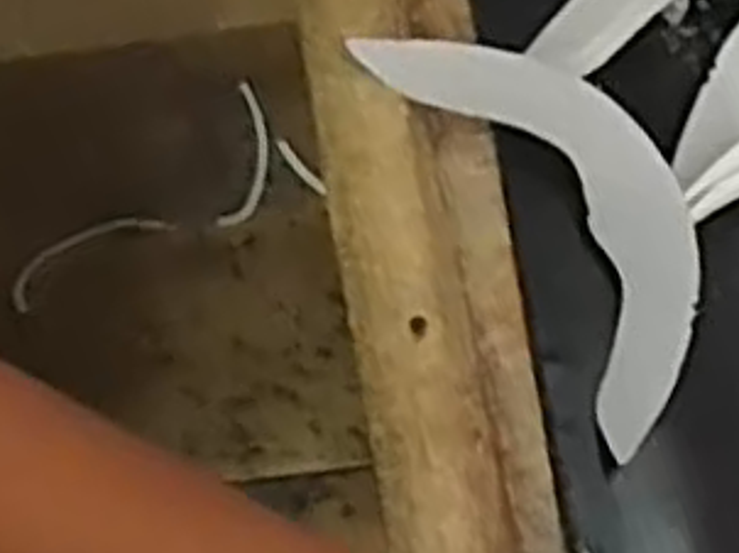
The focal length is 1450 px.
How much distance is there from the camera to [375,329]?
19.08 inches

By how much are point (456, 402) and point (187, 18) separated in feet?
4.093

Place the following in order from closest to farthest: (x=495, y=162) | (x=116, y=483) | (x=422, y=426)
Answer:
(x=116, y=483) < (x=422, y=426) < (x=495, y=162)

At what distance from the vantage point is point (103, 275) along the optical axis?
5.100 ft

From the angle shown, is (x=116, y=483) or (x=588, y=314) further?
(x=588, y=314)

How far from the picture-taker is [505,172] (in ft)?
1.755

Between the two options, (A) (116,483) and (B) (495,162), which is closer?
(A) (116,483)

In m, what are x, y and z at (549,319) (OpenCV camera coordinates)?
(0.065, 0.015, 0.517)

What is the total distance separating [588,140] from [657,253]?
0.048 m

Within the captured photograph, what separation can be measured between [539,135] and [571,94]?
0.019 meters

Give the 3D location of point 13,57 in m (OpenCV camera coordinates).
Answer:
(-0.395, -0.244, 1.650)

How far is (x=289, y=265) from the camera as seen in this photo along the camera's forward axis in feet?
4.974

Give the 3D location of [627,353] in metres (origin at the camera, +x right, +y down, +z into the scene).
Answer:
(0.090, 0.027, 0.503)

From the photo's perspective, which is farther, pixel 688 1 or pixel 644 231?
pixel 688 1

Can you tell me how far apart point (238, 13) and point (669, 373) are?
1.229m

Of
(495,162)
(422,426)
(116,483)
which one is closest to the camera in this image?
(116,483)

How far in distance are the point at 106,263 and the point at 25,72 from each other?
25.0 cm

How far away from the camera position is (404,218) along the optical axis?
50.9cm

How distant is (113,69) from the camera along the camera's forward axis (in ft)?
5.353

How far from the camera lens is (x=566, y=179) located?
1.725 feet

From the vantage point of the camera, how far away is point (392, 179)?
0.512 m

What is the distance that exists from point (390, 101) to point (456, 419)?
0.121 m

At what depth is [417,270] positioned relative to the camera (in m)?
0.502
